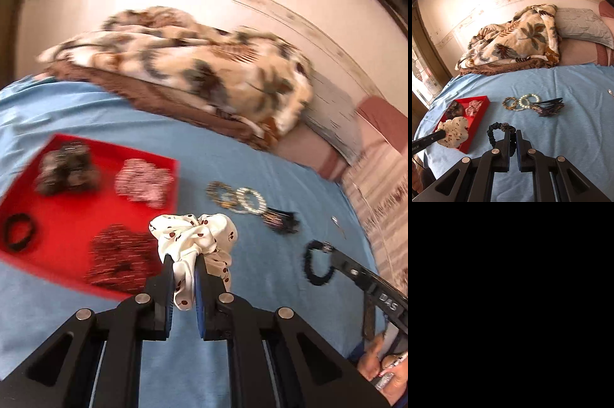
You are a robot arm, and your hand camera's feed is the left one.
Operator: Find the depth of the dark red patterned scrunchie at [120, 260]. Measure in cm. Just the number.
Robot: 18.0
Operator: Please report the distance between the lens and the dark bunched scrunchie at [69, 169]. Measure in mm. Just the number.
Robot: 209
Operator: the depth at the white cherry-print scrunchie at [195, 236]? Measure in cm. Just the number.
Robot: 12.0
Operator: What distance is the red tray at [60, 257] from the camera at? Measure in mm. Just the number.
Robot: 174
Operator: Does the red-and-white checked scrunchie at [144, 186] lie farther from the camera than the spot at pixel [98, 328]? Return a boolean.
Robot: true
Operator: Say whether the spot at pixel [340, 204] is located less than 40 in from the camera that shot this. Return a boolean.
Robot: true
